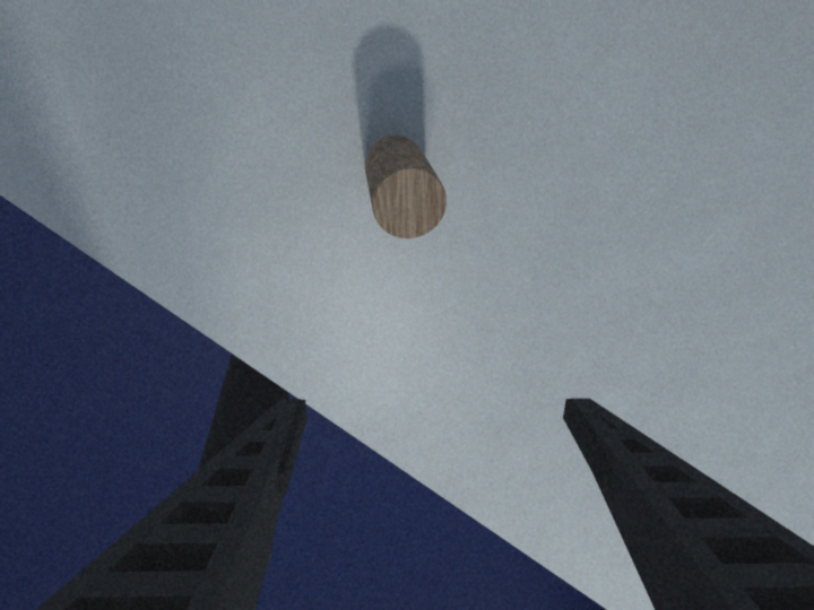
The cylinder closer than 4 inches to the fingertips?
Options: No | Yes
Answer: No
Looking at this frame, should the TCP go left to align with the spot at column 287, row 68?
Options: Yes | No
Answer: Yes
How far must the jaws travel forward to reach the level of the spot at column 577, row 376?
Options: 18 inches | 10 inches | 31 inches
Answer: 10 inches
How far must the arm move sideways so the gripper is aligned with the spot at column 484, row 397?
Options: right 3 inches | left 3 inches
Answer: right 3 inches
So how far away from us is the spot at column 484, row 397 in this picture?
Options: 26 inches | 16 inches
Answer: 16 inches
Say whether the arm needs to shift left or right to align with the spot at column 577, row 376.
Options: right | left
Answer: right
